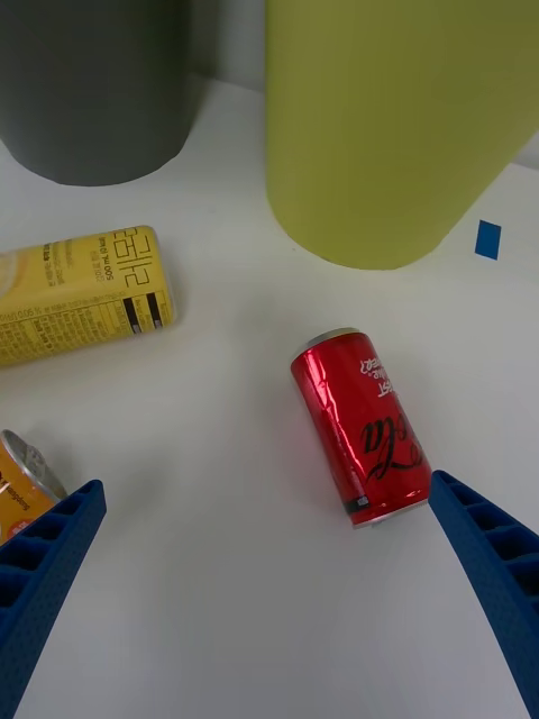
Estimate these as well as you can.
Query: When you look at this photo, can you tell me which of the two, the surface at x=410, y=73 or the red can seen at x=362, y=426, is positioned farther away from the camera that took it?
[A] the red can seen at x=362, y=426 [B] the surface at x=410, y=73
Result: A
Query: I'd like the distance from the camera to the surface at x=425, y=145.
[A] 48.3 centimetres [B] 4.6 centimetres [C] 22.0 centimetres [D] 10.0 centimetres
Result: C
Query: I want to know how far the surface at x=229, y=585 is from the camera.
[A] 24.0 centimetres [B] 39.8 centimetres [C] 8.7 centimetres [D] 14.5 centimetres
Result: A
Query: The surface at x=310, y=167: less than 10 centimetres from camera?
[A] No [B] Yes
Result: A
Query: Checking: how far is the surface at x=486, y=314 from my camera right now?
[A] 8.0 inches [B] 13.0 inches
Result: B
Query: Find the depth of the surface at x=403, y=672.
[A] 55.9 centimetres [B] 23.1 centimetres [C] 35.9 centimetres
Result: B
